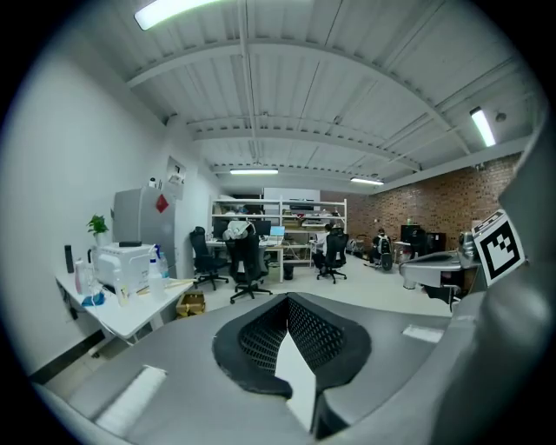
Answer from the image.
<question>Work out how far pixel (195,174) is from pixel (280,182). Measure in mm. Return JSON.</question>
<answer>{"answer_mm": 2441}</answer>
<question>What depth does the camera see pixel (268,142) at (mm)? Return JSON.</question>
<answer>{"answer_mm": 2436}</answer>
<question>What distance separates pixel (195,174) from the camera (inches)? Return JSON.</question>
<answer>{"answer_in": 85.1}</answer>
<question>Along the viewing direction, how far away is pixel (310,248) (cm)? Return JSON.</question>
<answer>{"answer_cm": 340.4}</answer>
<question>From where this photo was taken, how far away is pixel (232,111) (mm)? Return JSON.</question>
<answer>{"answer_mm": 1527}</answer>
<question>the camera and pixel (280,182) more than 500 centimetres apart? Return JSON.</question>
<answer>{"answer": false}</answer>
